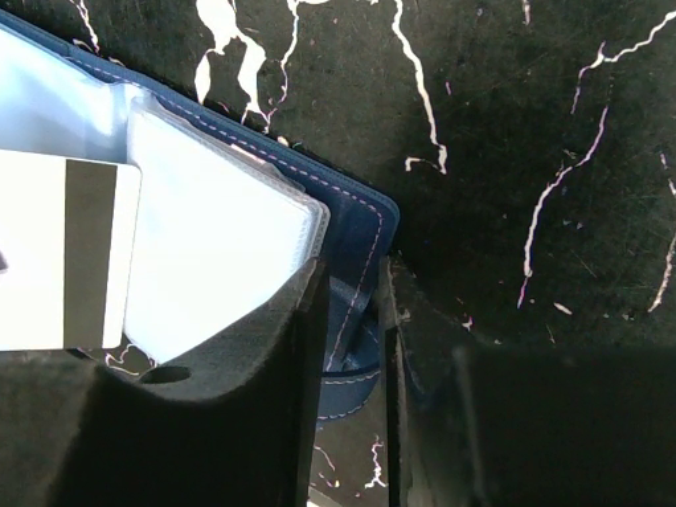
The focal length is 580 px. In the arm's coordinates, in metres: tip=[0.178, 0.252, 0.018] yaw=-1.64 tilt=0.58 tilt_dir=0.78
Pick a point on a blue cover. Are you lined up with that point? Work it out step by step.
Blue cover: at (361, 209)
Going straight down, the gripper lands at: (355, 264)
Offset right in the image: about 0.002 m
Offset up in the image: about 0.016 m
Image right, in the arm's axes = (cos(yaw), sin(yaw)) = (cos(-1.64), sin(-1.64)) = (-0.069, -0.998)
Image up, in the arm's axes = (-sin(yaw), cos(yaw)) = (0.998, -0.069)
Move = offset right * image right + offset up * image up = 0.002 * (-0.069, -0.998) + 0.016 * (0.998, -0.069) = (0.016, -0.003) m
New position = tip + move = (0.178, 0.252) + (0.016, -0.003) = (0.194, 0.249) m
Distance to move = sqrt(0.016^2 + (-0.003)^2) = 0.016 m
Lined up (within 0.02 m)? 0.016 < 0.02, so yes
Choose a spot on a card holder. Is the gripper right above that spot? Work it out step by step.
Card holder: at (81, 93)
Going straight down, the gripper lands at: (355, 264)
Offset right in the image: about -0.078 m
Offset up in the image: about 0.038 m
Image right, in the arm's axes = (cos(yaw), sin(yaw)) = (cos(-1.64), sin(-1.64)) = (-0.069, -0.998)
Image up, in the arm's axes = (-sin(yaw), cos(yaw)) = (0.998, -0.069)
Move = offset right * image right + offset up * image up = -0.078 * (-0.069, -0.998) + 0.038 * (0.998, -0.069) = (0.043, 0.075) m
New position = tip + move = (0.178, 0.252) + (0.043, 0.075) = (0.221, 0.327) m
Distance to move = sqrt(0.043^2 + 0.075^2) = 0.086 m
Lined up (within 0.02 m)? 0.086 >= 0.02, so no
